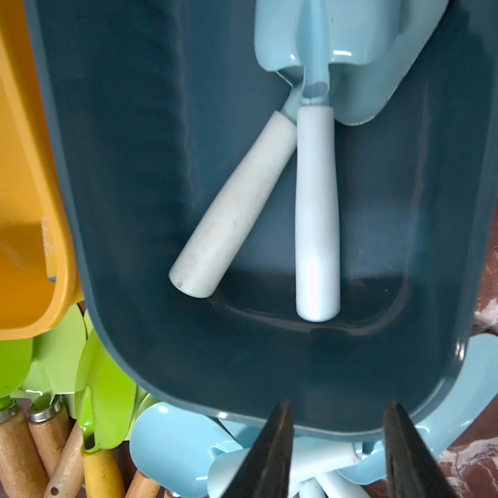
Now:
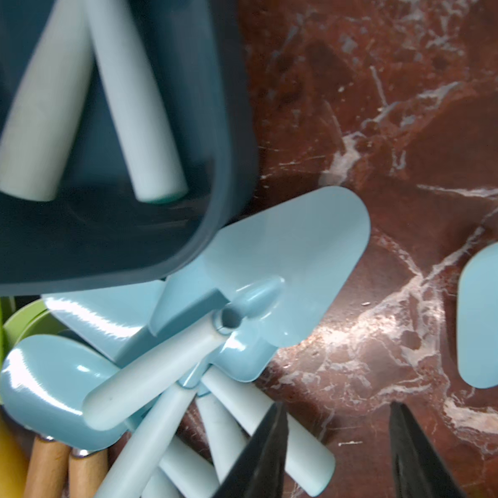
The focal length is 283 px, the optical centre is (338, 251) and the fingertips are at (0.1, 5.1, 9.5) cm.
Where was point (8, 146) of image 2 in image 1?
[197, 254]
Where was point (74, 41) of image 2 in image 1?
[273, 168]
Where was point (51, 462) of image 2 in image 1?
[148, 495]
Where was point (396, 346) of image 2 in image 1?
out of view
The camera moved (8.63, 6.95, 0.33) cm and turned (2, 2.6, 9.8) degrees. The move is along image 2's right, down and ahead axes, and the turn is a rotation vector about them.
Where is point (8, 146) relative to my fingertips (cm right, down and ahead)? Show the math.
Match in image 1: (197, 254)
Lens distortion: small
Without the rotation = (197, 254) rotated by (-2, -2.6, -9.8) degrees = (184, 290)
Parallax in x = 184 - 8 = 176 px
Pixels from centre = 184 - 338 = -154 px
Depth = (focal length · move right - pixels from centre · move ahead) / parallax = (283 · 8.63 - (-154) · 0.33) / 176 = (2442.29 - (-50.82)) / 176 = 2493.11 / 176 = 14.2 cm
Right of the camera ≈ -16.6 cm
Down from the camera ≈ -4.9 cm
From the fingertips = (right, down, depth) - fingertips = (-16.6, -4.9, 14.2) - (0.1, 5.1, 9.5) = (-16.7, -10.0, 4.7) cm
Between the fingers? no
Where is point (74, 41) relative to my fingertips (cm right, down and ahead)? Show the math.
Match in image 1: (273, 168)
Lens distortion: small
Without the rotation = (273, 168) rotated by (-2, -2.6, -9.8) degrees = (248, 191)
Parallax in x = 248 - 74 = 174 px
Pixels from centre = 248 - 338 = -90 px
Depth = (focal length · move right - pixels from centre · move ahead) / parallax = (283 · 8.63 - (-90) · 0.33) / 174 = (2442.29 - (-29.7)) / 174 = 2471.99 / 174 = 14.2 cm
Right of the camera ≈ -13.3 cm
Down from the camera ≈ -9.9 cm
From the fingertips = (right, down, depth) - fingertips = (-13.3, -9.9, 14.2) - (0.1, 5.1, 9.5) = (-13.4, -15.0, 4.7) cm
Between the fingers? no
